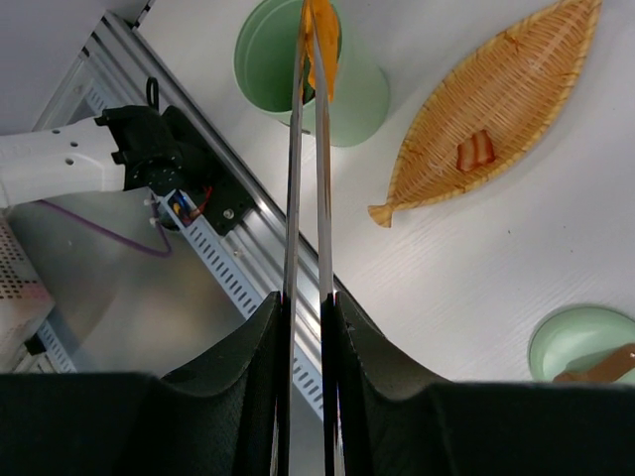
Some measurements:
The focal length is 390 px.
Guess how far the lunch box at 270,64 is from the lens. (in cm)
38.5
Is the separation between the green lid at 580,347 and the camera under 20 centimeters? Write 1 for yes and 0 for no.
0
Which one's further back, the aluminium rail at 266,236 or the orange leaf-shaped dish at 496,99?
aluminium rail
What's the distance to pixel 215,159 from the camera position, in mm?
525
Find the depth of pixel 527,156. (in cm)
38.9
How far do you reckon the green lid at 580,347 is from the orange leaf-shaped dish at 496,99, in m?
0.253
